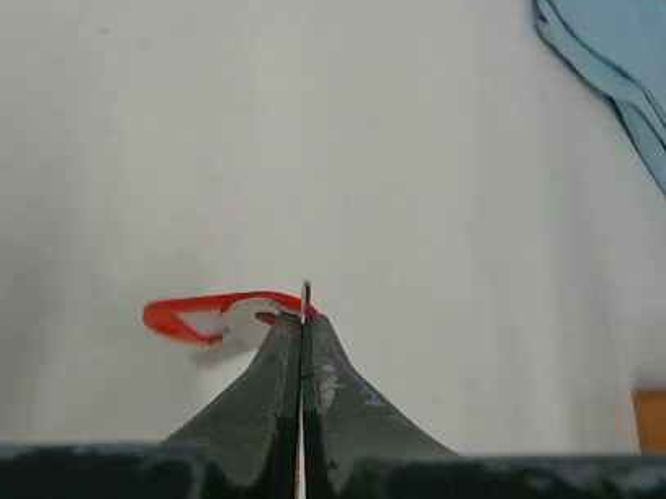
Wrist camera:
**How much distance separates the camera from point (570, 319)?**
I'd say 16.1 in.

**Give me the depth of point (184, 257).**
Around 9.1 in.

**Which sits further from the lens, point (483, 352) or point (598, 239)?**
Point (598, 239) is further away.

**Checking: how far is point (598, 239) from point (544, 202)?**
Straight line: 2.7 in.

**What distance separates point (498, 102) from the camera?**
About 16.5 in from the camera.

